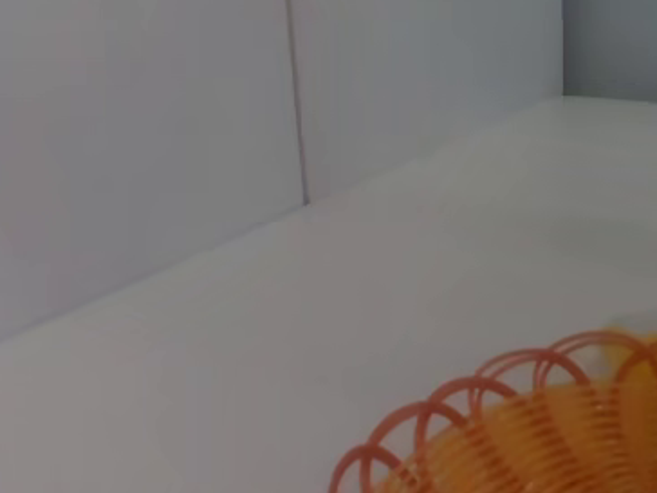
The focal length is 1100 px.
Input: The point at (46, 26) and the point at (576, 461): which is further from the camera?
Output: point at (46, 26)
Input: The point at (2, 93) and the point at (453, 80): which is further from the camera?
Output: point at (453, 80)
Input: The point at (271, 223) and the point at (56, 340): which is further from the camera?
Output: point at (271, 223)
